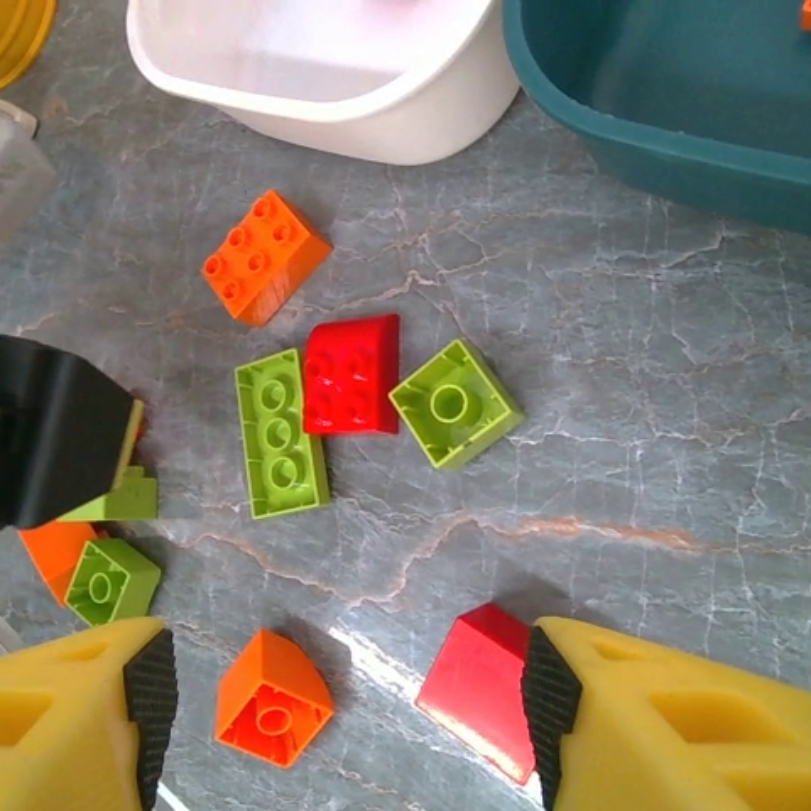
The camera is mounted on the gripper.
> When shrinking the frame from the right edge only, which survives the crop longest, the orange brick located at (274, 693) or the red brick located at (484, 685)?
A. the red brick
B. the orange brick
B
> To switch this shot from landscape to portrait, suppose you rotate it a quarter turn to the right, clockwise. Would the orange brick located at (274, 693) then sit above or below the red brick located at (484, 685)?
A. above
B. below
A
